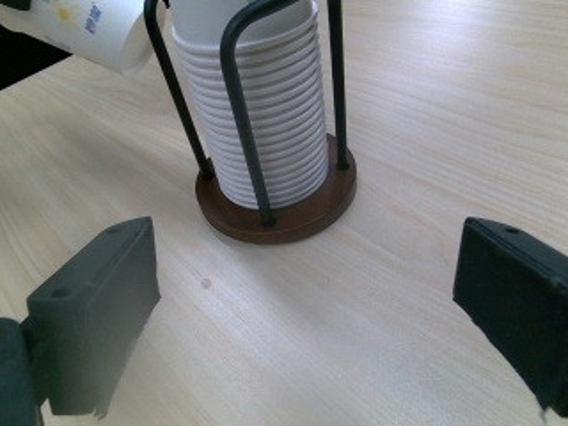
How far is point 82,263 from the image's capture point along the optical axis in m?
0.073

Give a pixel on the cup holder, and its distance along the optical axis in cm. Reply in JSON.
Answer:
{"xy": [277, 213], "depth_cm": 22.8}

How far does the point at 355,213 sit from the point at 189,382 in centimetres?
13.2

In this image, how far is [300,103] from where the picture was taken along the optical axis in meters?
0.193

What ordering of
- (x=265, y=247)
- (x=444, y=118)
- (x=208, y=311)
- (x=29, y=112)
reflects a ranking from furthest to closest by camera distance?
(x=29, y=112)
(x=444, y=118)
(x=265, y=247)
(x=208, y=311)

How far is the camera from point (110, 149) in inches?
12.67

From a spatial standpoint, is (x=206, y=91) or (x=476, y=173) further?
(x=476, y=173)

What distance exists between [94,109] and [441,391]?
37.3 cm

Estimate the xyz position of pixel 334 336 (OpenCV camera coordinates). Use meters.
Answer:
(0.024, 0.060, 0.187)

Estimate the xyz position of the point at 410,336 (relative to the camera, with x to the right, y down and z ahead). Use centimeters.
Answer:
(5.9, 5.8, 18.3)

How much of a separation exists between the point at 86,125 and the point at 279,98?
0.253 metres

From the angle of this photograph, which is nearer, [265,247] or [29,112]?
[265,247]

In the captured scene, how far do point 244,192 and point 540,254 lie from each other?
16.9 cm

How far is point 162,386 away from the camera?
18.2 cm

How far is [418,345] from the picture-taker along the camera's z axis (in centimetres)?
18.0

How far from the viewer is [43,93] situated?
0.415m

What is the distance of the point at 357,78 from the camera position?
0.341m

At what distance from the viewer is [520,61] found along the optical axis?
0.326 m
